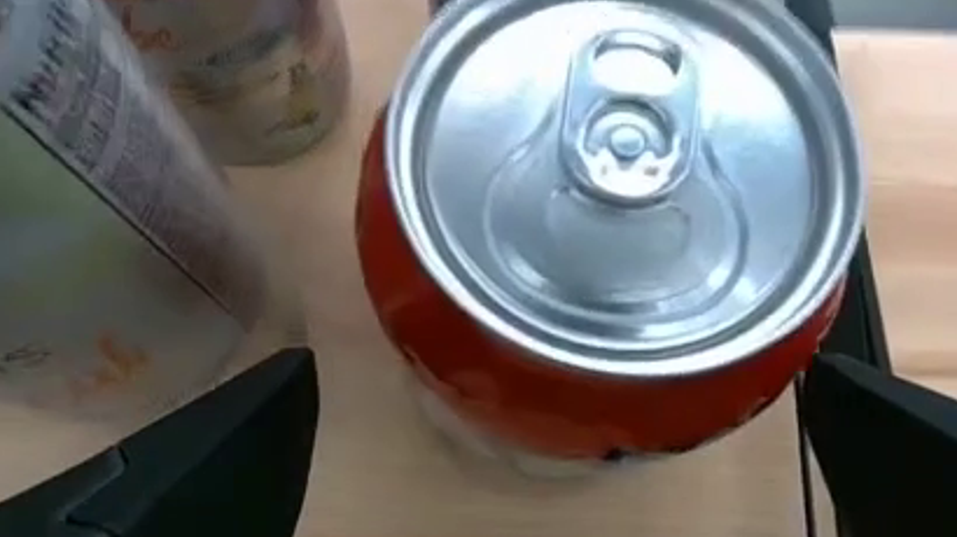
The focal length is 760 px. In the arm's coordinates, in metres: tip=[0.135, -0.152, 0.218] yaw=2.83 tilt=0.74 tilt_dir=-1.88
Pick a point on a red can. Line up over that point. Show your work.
Red can: pixel (617, 201)
Spot straight below the gripper: (582, 379)
Error right in the picture ≈ 0.001 m
Error up in the picture ≈ 0.015 m
Picture right, in the arm's axes = (cos(yaw), sin(yaw)) = (cos(2.83), sin(2.83)) = (-0.952, 0.307)
Picture up, in the arm's axes = (-sin(yaw), cos(yaw)) = (-0.307, -0.952)
Move = error right × picture right + error up × picture up = 0.001 × (-0.952, 0.307) + 0.015 × (-0.307, -0.952) = (-0.006, -0.014) m
Target = tip + move = (0.135, -0.152) + (-0.006, -0.014) = (0.129, -0.166) m
Distance to move = √((-0.006)² + (-0.014)²) = 0.015 m
Lined up before the move (within 0.02 m)? 0.015 < 0.02, so yes
